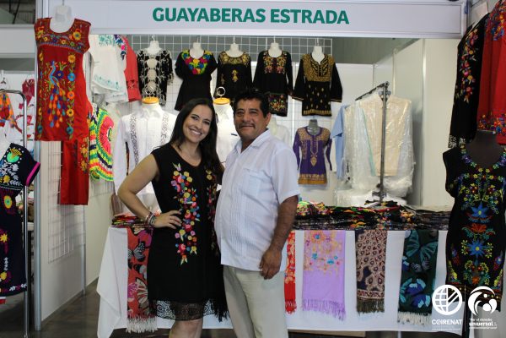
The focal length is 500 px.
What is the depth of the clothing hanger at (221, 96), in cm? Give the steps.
Opposite edges: (221, 86), (221, 105)
Actual size ~ 16.0 cm
Size in the image = 105 - 86 = 19 px
Distance from the camera = focal length * actual size / size in the image = 500 * 16.0 / 19 = 421.1 cm
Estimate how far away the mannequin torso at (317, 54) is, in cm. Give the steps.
Opposite edges: (318, 45), (318, 63)
Actual size ~ 16.5 cm
Size in the image = 63 - 45 = 18 px
Distance from the camera = focal length * actual size / size in the image = 500 * 16.5 / 18 = 458.3 cm
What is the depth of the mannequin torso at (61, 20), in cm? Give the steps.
Opposite edges: (61, 4), (61, 32)
Actual size ~ 19.0 cm
Size in the image = 32 - 4 = 28 px
Distance from the camera = focal length * actual size / size in the image = 500 * 19.0 / 28 = 339.3 cm
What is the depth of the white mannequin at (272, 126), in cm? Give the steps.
Opposite edges: (271, 115), (275, 135)
Actual size ~ 19.1 cm
Size in the image = sqrt((275 - 271)**2 + (135 - 115)**2) = 20 px
Distance from the camera = focal length * actual size / size in the image = 500 * 19.1 / 20 = 477.5 cm
